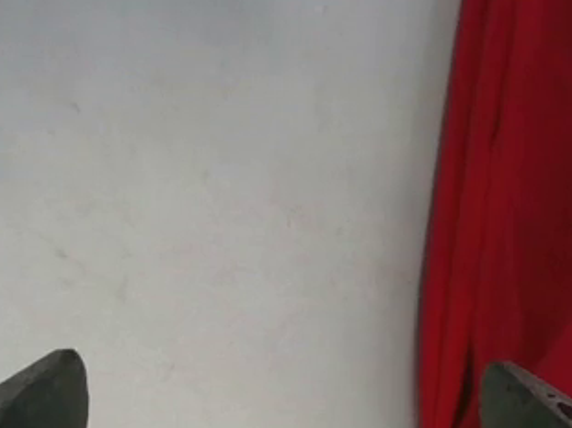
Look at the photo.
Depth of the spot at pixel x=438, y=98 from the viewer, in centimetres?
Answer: I'd estimate 25.1 centimetres.
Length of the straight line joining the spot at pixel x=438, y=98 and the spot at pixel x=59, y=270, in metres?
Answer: ~0.127 metres
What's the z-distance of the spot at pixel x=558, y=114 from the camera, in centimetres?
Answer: Roughly 27.1 centimetres.
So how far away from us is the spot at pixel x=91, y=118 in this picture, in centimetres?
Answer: Maybe 19.4 centimetres.
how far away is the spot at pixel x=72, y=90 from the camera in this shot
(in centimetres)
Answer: Depth: 19.0 centimetres.
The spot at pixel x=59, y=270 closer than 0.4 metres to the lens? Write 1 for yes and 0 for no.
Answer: 1
